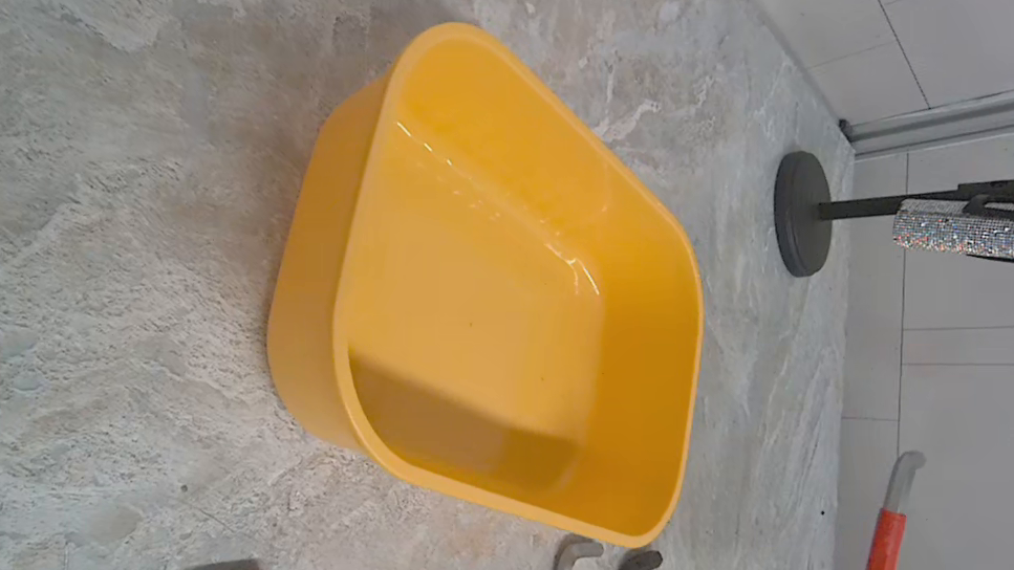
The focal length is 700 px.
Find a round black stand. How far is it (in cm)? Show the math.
Position in the image: (798, 183)
Edge pixels: (800, 151), (804, 276)
Apparent size = sqrt((804 - 800)^2 + (276 - 151)^2) = 125 px
Physical size: about 11.0 cm
Depth = focal length * physical size / apparent size = 700 * 11.0 / 125 = 61.6 cm
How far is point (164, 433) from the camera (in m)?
0.241
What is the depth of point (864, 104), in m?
0.770
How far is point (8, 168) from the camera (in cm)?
21.0
